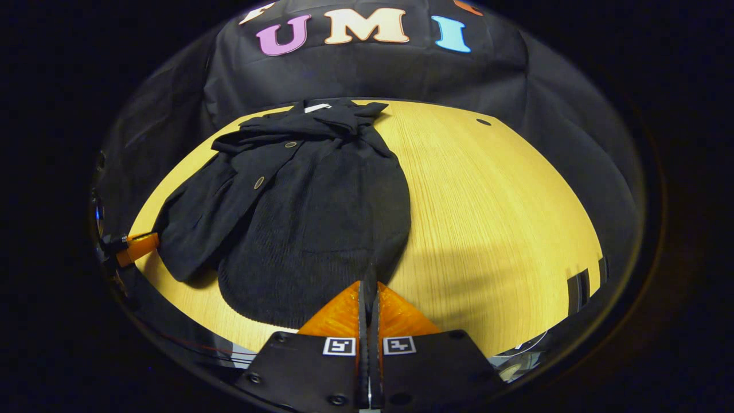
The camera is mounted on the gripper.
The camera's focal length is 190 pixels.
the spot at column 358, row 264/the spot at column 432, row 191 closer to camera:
spot at column 358, row 264
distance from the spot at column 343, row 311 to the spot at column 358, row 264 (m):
0.059
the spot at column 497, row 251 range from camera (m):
0.158
